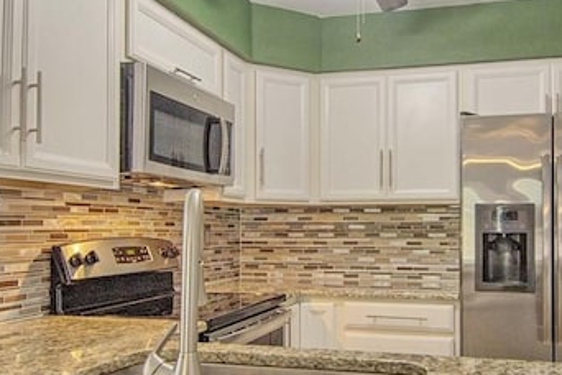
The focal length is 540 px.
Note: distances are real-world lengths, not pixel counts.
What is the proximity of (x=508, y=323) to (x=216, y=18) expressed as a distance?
6.47 ft

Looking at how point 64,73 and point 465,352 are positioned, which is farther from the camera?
point 465,352

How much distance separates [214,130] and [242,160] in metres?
0.53

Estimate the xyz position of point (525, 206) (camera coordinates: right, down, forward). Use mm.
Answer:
(1103, 84, 2302)

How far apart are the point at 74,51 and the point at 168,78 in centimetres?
38

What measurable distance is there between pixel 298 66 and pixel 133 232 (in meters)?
1.33

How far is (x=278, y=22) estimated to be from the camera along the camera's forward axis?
3.11 metres

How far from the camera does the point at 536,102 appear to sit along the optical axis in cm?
273

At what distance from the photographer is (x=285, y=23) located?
10.2ft

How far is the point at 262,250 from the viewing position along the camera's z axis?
3.47m

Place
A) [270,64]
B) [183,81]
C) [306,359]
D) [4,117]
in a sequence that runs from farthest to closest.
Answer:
[270,64] > [183,81] > [4,117] > [306,359]

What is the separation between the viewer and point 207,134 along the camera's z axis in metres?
2.33

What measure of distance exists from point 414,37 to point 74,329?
2308 mm

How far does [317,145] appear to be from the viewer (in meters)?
3.13

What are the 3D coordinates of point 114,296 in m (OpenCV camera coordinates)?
(-0.64, 0.43, 2.18)

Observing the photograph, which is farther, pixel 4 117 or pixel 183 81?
pixel 183 81

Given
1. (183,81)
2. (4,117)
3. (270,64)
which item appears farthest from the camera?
(270,64)

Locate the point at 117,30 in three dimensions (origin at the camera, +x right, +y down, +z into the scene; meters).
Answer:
(-0.56, -0.54, 2.00)

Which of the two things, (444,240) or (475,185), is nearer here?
(475,185)

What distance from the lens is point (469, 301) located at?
7.77 ft

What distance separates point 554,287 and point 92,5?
210 cm

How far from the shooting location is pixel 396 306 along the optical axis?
2722 millimetres

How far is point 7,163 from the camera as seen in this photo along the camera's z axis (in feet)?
5.03
